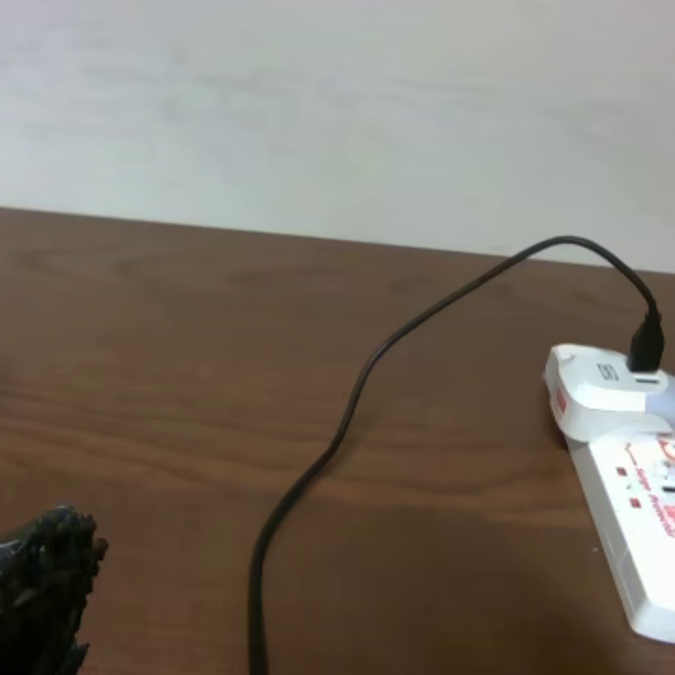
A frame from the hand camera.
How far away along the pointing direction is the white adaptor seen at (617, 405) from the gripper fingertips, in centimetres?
That'd be 21.3 centimetres.
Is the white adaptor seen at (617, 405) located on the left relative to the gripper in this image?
no
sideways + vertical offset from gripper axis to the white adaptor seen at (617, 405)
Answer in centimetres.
The gripper should go 12.9 centimetres right and 10.1 centimetres down.
